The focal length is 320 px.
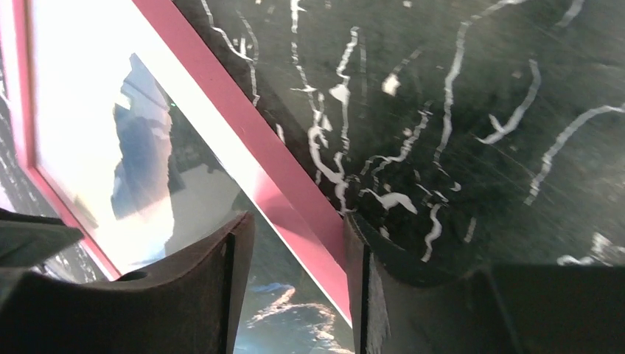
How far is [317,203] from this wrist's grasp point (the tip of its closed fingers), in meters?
0.012

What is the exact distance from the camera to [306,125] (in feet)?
0.468

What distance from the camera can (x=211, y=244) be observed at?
3.93 inches

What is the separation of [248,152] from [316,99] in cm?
4.1

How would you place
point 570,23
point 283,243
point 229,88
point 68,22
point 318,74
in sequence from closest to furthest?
point 570,23, point 318,74, point 229,88, point 283,243, point 68,22

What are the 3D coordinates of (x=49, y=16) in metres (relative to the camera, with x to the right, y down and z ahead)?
(-0.182, -0.113, 0.218)

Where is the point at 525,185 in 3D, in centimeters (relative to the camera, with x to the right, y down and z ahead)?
(7.0, 0.2, 10.4)

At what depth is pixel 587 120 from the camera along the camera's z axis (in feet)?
0.291

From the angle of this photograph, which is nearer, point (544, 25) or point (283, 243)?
point (544, 25)

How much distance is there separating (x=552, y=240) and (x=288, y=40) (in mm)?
121

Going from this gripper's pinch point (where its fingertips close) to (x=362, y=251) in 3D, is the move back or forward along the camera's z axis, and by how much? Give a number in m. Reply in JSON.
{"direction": "back", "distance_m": 0.053}

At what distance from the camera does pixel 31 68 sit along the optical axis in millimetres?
272

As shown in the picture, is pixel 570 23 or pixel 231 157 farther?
pixel 231 157

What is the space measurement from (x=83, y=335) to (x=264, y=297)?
0.183 metres

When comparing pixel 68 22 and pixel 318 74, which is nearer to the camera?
pixel 318 74

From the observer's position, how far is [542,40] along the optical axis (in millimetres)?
87

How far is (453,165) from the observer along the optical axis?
115 mm

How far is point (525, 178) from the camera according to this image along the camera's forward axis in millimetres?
103

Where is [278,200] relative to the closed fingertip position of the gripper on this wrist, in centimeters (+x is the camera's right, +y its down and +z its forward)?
(-0.8, -0.8, 0.3)

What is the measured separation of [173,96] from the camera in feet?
0.533

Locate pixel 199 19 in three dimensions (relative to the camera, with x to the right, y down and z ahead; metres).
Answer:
(-0.054, -0.076, 0.150)

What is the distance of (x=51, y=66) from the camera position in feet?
0.816

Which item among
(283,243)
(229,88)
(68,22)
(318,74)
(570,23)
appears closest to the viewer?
(570,23)

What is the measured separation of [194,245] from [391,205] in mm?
80

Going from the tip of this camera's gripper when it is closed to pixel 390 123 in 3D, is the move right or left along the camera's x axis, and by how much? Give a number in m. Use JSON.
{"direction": "right", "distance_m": 0.037}

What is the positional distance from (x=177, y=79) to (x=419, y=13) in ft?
0.372

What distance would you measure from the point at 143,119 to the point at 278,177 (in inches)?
4.65
